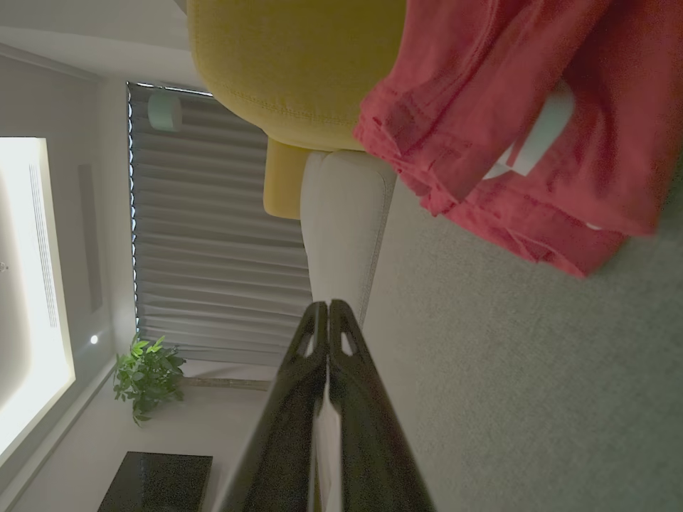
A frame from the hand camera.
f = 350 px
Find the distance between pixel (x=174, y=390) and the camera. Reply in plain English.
Relative to the camera, pixel (x=174, y=390) sits at a depth of 3510mm.

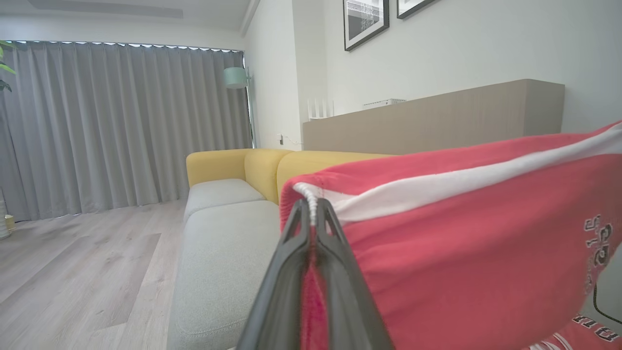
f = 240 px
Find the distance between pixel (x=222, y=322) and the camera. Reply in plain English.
Relative to the camera, pixel (x=222, y=322) sits at a depth of 567mm.

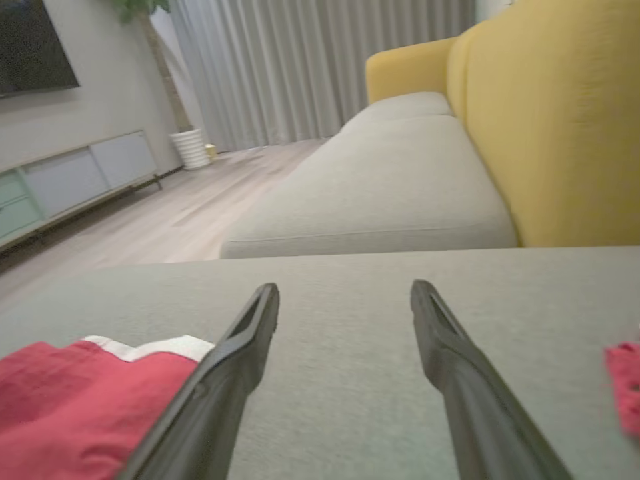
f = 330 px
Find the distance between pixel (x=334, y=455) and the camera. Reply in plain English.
Relative to the camera, pixel (x=334, y=455) sits at a depth of 178mm.

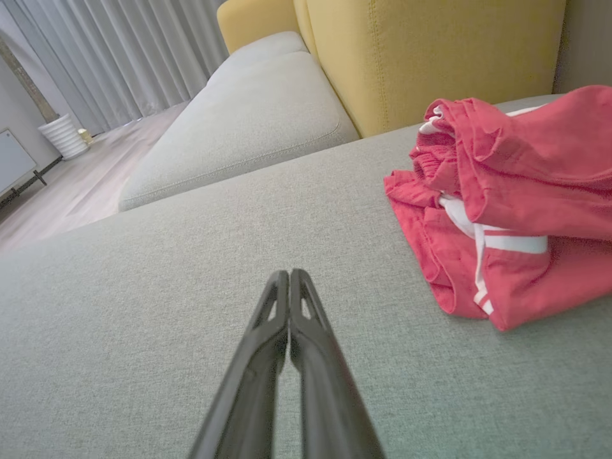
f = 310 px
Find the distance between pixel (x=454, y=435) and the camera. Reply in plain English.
Relative to the camera, pixel (x=454, y=435) sits at a depth of 154mm.

